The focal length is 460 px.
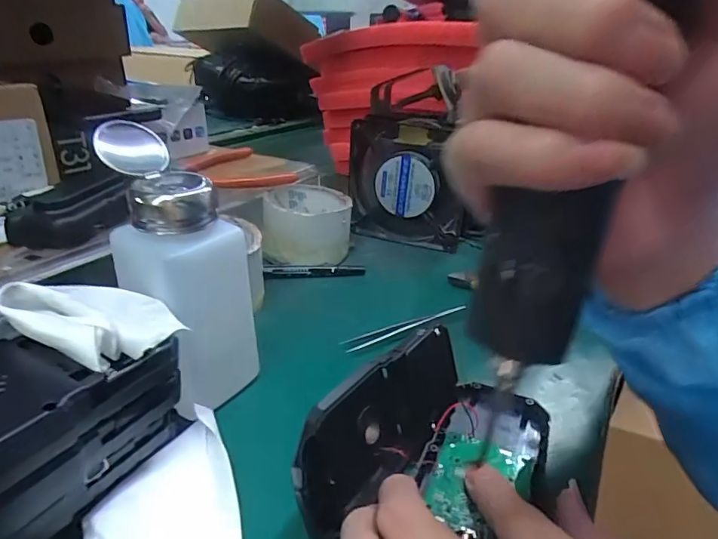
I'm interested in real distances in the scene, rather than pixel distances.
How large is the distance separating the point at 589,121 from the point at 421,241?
35.6 cm

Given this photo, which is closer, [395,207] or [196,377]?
[196,377]

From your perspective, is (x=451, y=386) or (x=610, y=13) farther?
(x=451, y=386)

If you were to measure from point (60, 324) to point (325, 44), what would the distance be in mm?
575

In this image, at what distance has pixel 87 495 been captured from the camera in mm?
189

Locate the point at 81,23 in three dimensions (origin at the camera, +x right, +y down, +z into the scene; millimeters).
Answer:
(-269, -238, 449)

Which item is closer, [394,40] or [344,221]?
[344,221]

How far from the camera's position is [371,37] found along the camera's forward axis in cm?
61.5

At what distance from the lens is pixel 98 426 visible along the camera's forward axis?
17.9 centimetres

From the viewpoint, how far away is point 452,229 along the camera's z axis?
1.500ft

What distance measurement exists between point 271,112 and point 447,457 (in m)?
0.994

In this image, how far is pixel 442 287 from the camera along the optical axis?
0.400 meters

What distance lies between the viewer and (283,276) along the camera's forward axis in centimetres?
39.9

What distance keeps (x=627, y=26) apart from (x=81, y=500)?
0.246 meters

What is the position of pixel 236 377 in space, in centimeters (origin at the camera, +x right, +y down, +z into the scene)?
(-7.0, 6.2, 26.6)

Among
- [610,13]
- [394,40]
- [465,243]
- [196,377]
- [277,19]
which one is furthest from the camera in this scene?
[277,19]

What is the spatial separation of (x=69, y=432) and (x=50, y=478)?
0.017m

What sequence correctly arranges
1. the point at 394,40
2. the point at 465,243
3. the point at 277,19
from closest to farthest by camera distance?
the point at 465,243
the point at 394,40
the point at 277,19

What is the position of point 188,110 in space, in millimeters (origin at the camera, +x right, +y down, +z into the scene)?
(-173, -161, 469)

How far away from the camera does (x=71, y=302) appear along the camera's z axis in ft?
0.645

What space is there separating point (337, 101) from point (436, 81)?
0.201 meters

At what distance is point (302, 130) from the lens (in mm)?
971

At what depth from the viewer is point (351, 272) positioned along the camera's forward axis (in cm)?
41.2
